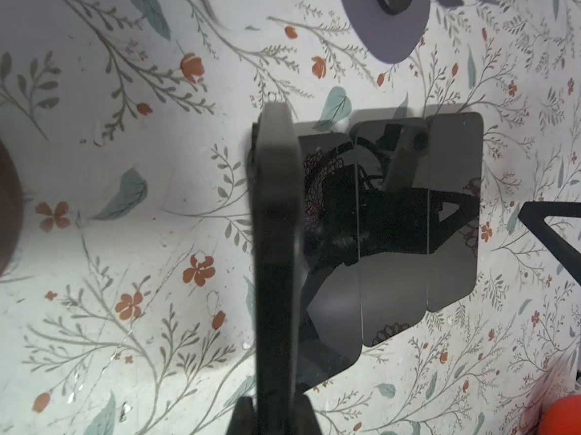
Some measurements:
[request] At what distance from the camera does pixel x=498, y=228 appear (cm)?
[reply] 33.6 centimeters
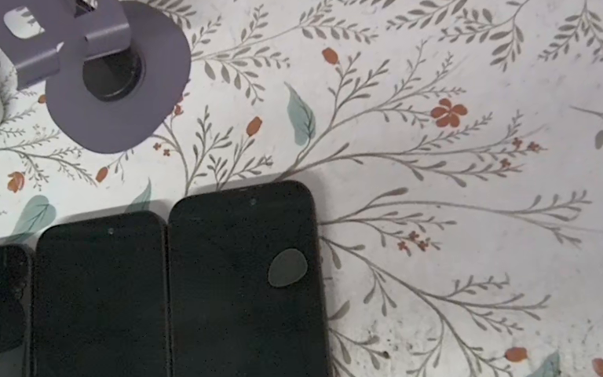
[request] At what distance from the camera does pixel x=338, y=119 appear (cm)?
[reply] 26.1 centimeters
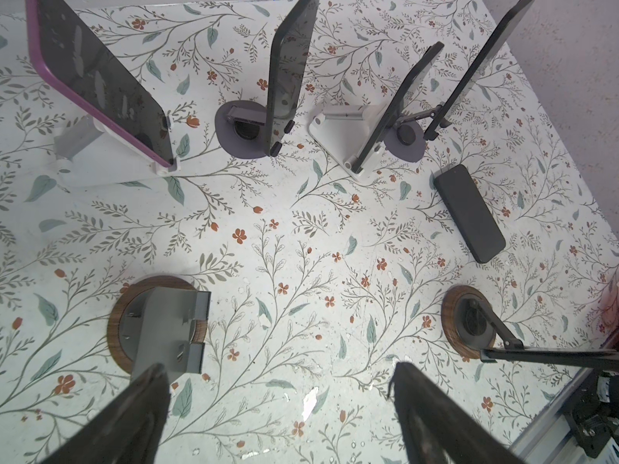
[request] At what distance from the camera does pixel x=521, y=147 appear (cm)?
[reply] 55.0 centimeters
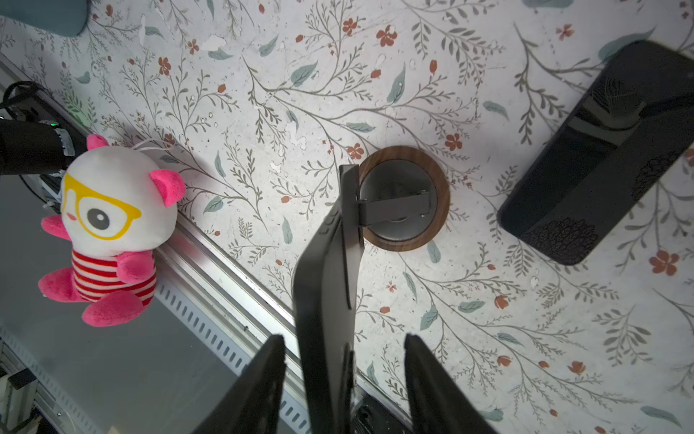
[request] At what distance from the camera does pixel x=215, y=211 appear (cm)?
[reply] 29.4 centimeters
